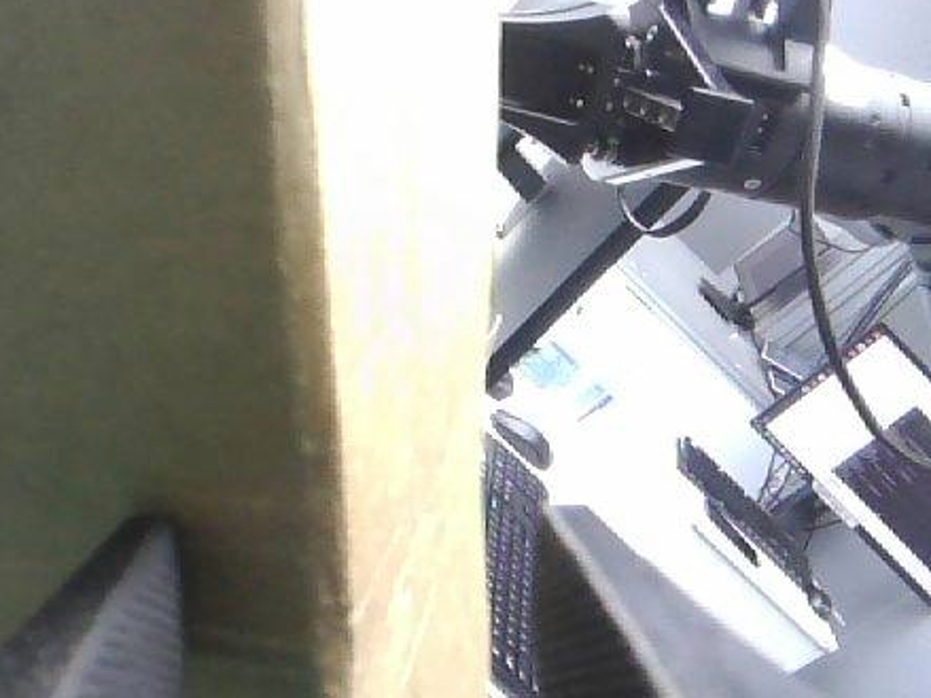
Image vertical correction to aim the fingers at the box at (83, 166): Up
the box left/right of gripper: Left
